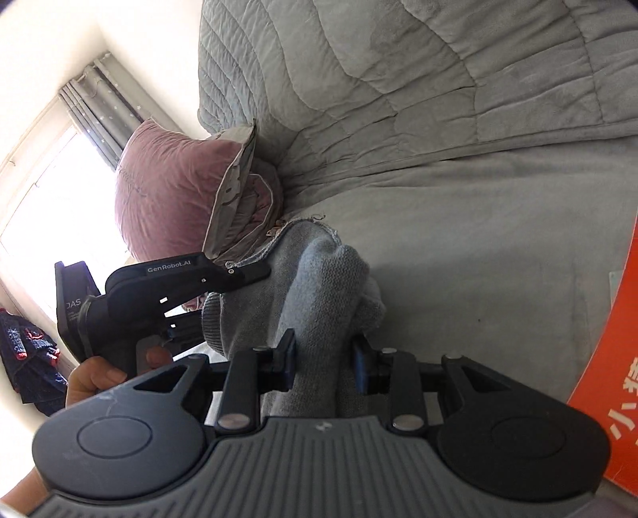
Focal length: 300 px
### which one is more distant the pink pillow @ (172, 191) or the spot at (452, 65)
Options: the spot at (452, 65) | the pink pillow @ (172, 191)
the pink pillow @ (172, 191)

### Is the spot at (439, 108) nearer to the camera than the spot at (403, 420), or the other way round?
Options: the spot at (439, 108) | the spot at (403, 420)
the spot at (403, 420)

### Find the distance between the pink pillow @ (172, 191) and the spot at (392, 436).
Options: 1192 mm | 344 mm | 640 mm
640 mm

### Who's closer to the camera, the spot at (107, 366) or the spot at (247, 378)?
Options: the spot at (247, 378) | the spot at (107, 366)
the spot at (247, 378)

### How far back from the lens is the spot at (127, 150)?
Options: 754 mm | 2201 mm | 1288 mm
754 mm

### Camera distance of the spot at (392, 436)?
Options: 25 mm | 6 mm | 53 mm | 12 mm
53 mm

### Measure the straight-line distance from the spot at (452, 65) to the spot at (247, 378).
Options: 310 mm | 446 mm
310 mm

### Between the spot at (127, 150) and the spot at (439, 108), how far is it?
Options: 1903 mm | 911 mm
911 mm

